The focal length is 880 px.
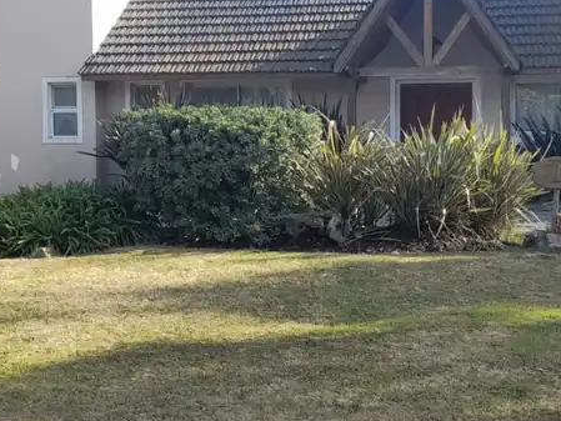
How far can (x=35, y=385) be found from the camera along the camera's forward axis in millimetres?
5632

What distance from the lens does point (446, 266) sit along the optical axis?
29.7 feet

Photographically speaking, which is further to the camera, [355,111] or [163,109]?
[355,111]

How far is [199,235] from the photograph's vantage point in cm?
1126

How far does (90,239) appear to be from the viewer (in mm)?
11249

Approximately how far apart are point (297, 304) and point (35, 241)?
4.67 m

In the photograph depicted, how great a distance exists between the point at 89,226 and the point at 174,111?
1809 millimetres

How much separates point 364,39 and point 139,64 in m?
4.51

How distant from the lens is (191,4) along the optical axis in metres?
18.1

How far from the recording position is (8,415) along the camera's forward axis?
5107 mm

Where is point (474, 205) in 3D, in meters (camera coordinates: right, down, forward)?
(2.32, -0.06, 10.39)

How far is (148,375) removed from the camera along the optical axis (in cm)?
579

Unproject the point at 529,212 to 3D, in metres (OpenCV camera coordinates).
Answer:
(3.27, 0.03, 11.36)

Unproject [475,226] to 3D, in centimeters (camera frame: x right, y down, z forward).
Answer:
(236, 19, 1049)

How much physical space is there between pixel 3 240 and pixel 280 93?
7381mm

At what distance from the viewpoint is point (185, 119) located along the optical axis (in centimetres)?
1117

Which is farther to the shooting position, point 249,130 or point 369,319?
point 249,130

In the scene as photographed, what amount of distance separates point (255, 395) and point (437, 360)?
1330 millimetres

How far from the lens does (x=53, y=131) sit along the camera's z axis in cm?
1733

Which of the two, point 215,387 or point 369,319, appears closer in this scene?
point 215,387

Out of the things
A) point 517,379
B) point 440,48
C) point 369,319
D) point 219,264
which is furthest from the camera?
point 440,48

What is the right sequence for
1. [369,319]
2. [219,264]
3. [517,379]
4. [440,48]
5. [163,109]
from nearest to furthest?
[517,379] → [369,319] → [219,264] → [163,109] → [440,48]

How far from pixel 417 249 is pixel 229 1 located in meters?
9.54
